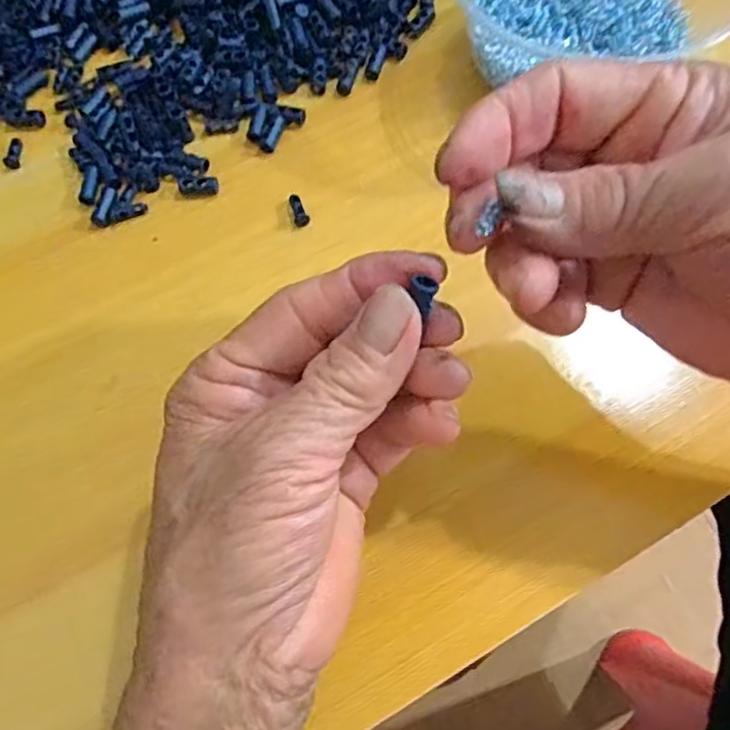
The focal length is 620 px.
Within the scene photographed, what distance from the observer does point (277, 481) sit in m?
0.151

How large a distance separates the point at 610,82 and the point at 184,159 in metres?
0.209

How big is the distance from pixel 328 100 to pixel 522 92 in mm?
181

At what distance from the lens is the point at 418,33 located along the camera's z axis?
1.083 ft

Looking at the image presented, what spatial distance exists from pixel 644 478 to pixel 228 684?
0.578 ft

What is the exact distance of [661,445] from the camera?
24.9cm

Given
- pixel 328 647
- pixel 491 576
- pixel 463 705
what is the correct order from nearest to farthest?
pixel 328 647, pixel 491 576, pixel 463 705

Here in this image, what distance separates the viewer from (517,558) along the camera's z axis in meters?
0.239

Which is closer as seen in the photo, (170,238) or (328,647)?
(328,647)

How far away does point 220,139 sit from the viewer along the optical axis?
12.26 inches

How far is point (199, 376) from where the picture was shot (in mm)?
178

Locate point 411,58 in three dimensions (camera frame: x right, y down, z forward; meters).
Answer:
(0.025, -0.161, 0.326)

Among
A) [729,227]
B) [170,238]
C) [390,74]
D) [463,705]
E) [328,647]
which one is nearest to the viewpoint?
[729,227]

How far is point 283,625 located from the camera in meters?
0.159

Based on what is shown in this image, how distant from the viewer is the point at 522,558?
0.786 feet

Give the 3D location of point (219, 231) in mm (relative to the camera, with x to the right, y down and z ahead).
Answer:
(-69, -63, 295)

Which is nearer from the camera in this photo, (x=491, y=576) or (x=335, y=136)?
(x=491, y=576)

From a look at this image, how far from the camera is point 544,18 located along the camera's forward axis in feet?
1.026

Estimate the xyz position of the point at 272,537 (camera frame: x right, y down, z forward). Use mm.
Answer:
(-22, 42, 150)

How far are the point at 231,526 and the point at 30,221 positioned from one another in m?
0.226

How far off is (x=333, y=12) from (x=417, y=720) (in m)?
0.653

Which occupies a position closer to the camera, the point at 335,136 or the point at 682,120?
the point at 682,120

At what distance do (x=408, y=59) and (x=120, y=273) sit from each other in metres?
0.184
